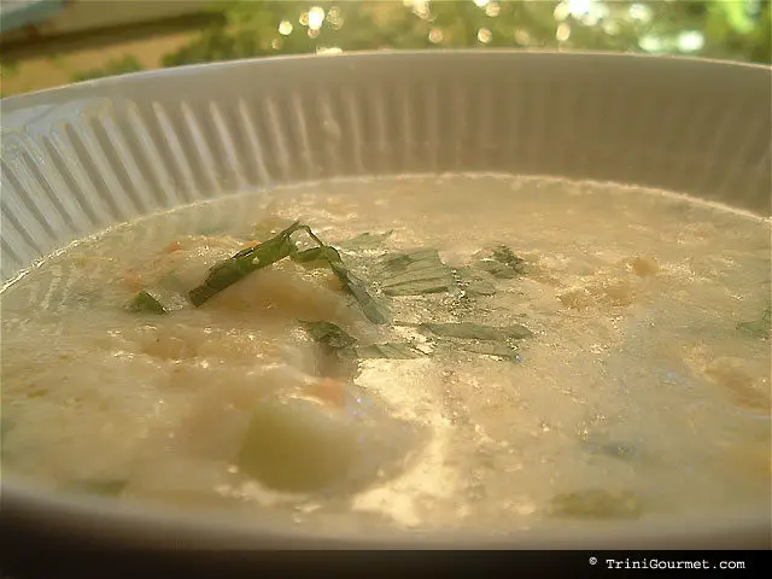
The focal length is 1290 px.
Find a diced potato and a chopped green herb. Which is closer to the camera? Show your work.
Diced potato: pixel (298, 445), depth ≈ 17.1 cm
Chopped green herb: pixel (246, 263), depth ≈ 20.7 cm
Compare the depths: 17.1 < 20.7
Closer to the camera: diced potato
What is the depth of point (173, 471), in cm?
17.0
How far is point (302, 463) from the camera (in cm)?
17.0
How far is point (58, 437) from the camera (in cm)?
17.6
